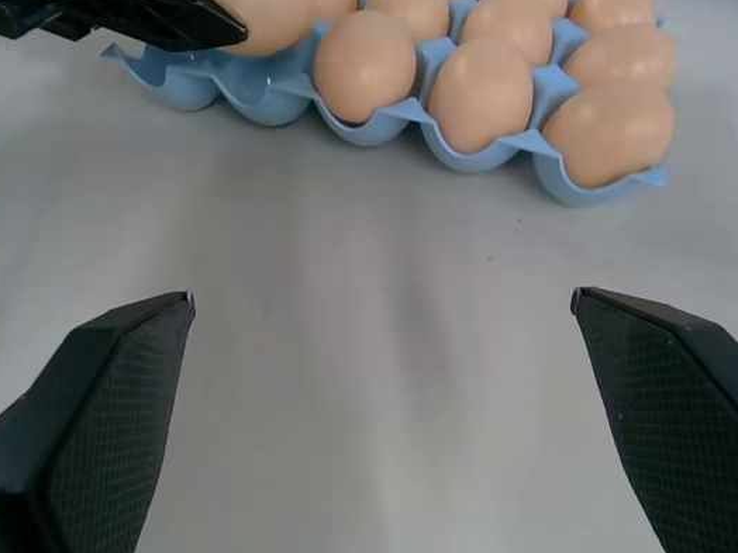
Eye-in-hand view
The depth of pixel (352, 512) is 15 centimetres.
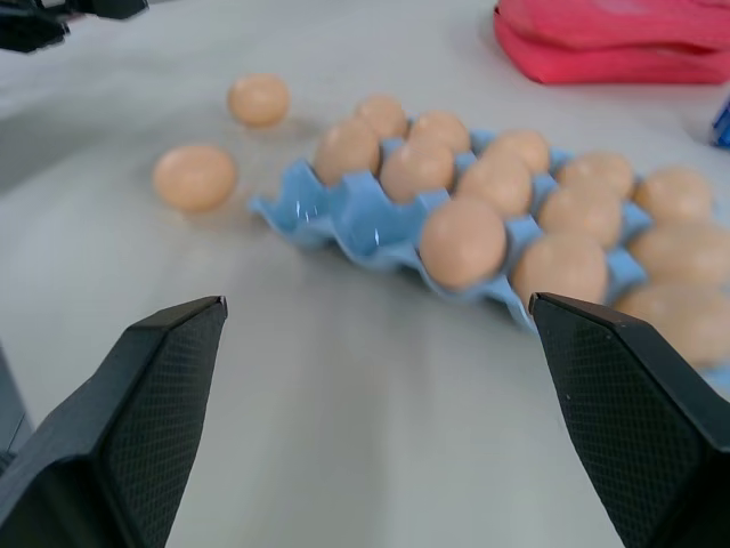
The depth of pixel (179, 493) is 7 centimetres.
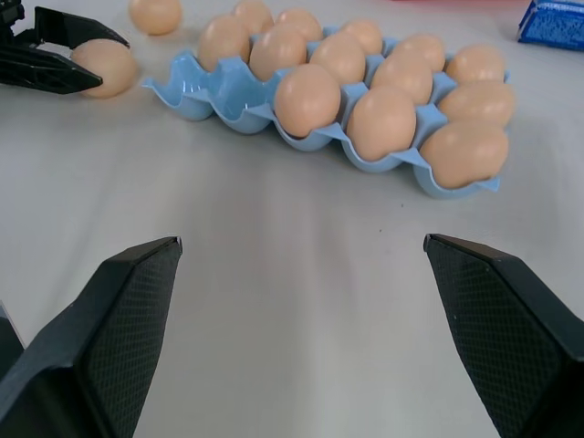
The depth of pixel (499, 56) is 26 centimetres.
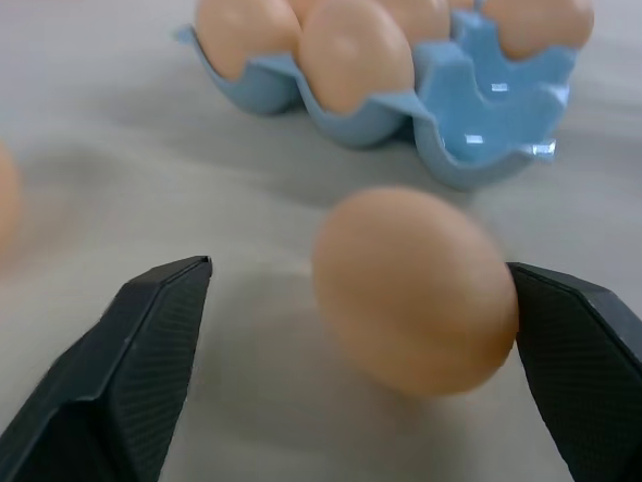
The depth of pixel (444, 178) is 16 centimetres.
